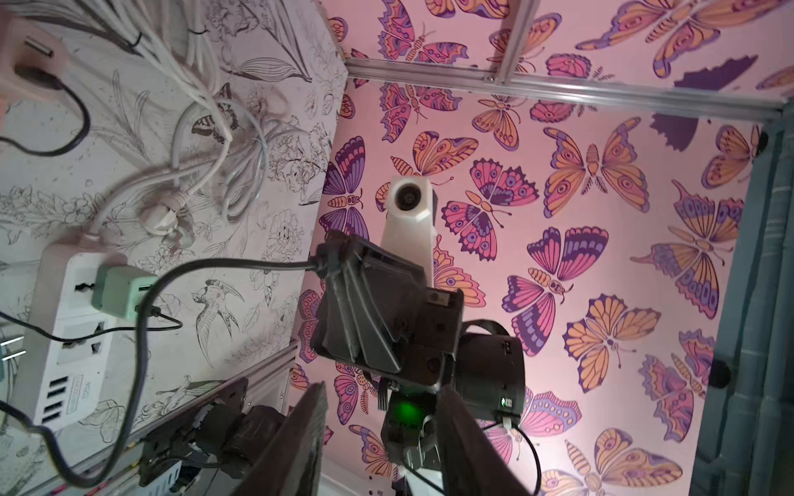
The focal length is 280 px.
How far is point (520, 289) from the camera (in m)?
0.669
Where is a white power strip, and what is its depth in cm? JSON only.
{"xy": [62, 369], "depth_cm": 25.1}
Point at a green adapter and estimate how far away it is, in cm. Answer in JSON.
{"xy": [122, 284], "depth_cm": 25.3}
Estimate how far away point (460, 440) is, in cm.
7.0
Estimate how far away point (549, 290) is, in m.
0.656
